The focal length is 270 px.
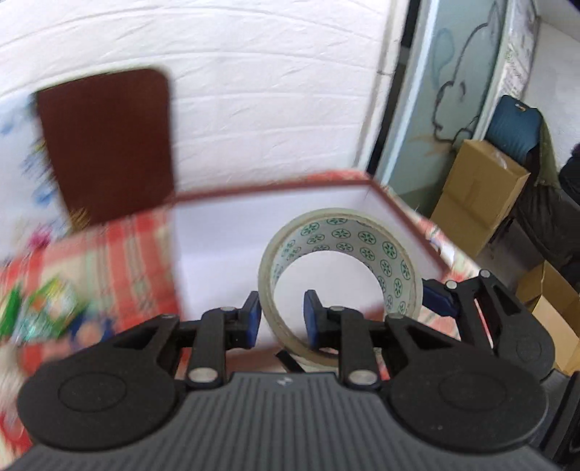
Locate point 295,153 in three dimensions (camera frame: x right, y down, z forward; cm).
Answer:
(3.1, -18.2, 58.5)

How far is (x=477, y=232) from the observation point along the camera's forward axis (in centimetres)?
100.7

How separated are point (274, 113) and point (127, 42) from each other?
308 mm

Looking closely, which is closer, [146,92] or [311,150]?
[146,92]

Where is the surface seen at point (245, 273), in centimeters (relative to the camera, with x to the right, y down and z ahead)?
(-4.9, 5.1, 35.6)

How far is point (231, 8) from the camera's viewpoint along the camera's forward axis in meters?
0.31

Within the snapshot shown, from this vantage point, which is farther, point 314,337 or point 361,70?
point 361,70

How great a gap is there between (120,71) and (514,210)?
176.7 centimetres

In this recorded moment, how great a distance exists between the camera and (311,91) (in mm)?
499

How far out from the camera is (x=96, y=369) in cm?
5.3

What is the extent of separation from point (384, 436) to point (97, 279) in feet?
1.24

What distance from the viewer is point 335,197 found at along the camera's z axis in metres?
0.40

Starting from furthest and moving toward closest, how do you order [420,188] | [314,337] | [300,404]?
[420,188] > [314,337] > [300,404]

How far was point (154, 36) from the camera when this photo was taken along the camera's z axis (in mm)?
278

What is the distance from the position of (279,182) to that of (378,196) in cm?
14.9

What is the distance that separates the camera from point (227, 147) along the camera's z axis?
1.574ft

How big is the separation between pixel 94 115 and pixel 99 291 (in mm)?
243

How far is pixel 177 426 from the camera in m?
0.04

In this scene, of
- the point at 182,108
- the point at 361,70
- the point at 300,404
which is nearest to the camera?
the point at 300,404

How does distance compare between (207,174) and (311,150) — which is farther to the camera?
(311,150)

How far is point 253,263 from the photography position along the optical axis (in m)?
0.37

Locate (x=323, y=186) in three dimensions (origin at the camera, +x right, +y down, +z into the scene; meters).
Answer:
(0.059, -0.068, 0.375)

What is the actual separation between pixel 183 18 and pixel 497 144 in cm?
151.6
